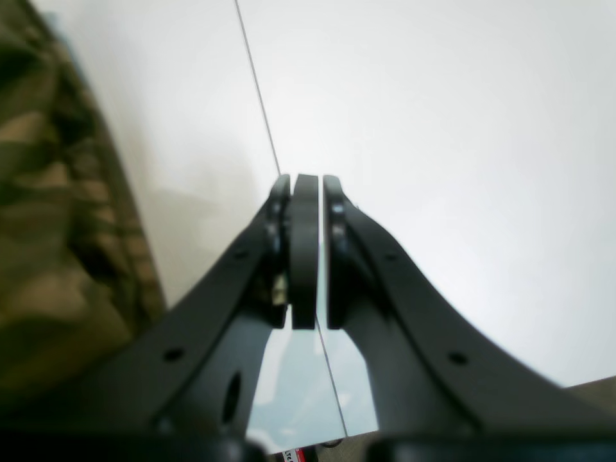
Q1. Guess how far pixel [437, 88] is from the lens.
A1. 18.6 cm

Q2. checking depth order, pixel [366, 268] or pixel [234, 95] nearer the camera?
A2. Pixel [366, 268]

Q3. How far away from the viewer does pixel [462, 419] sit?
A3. 4.7 cm

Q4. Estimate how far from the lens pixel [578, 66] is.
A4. 18.0 cm

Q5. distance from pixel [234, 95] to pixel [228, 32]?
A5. 3.4 cm

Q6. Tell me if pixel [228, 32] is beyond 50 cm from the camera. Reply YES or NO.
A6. NO

